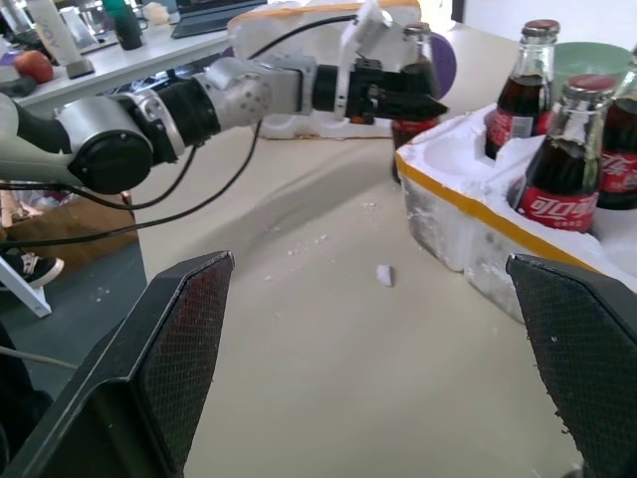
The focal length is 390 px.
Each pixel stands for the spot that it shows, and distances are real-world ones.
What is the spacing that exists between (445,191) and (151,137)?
0.258 metres

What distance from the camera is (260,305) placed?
1.263 feet

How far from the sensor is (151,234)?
1.608ft

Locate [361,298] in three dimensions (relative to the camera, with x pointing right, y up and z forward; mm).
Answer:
(46, -56, 375)

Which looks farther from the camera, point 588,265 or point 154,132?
point 154,132

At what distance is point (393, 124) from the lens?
42.8 cm

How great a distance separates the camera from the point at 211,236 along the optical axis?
18.64 inches

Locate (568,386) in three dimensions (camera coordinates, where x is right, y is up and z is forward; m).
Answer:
(0.050, -0.029, 0.075)

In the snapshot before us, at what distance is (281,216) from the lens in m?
0.484

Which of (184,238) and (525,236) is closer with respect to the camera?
(525,236)

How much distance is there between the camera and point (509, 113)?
348mm

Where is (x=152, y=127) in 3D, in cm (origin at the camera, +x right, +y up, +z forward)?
(-14.2, 9.9, 34.7)

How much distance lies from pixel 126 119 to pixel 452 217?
0.943ft

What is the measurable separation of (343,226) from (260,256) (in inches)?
3.98

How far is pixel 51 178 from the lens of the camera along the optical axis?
12.55 inches

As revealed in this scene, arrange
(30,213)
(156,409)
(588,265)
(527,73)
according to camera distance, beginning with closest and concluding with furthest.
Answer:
(156,409), (588,265), (527,73), (30,213)

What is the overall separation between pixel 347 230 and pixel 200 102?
20.4 centimetres

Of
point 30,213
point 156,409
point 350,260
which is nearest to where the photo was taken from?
point 156,409

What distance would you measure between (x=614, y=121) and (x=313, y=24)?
30.3 cm

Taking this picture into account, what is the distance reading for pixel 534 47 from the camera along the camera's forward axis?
32.1 cm

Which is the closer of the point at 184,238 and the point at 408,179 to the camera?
the point at 408,179

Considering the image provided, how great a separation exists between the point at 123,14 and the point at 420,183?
1.354 meters

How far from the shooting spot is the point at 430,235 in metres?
0.366
